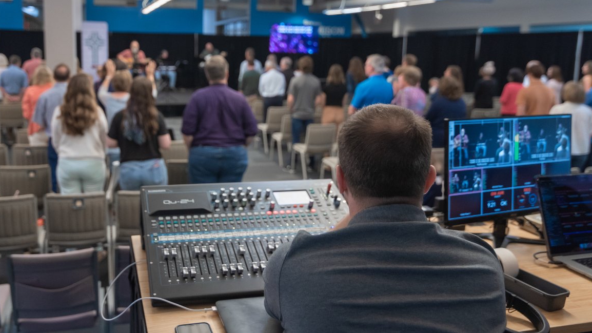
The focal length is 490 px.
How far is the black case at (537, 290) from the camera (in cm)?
143.0
